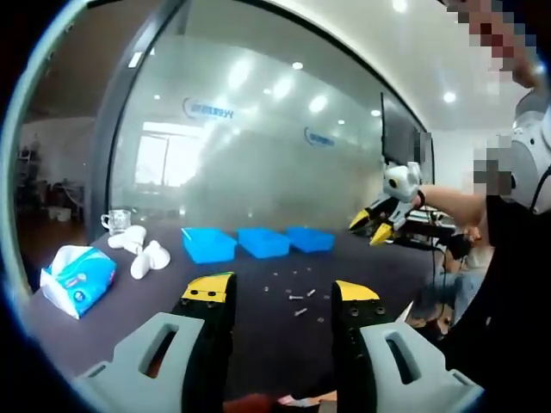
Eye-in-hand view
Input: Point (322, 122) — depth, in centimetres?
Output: 103 cm
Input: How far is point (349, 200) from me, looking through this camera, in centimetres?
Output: 120 cm
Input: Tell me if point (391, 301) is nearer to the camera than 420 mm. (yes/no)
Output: Yes
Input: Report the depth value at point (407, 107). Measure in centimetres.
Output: 188 cm
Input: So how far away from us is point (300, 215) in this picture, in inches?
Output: 39 in
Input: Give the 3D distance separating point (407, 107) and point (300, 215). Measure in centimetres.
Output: 237 cm
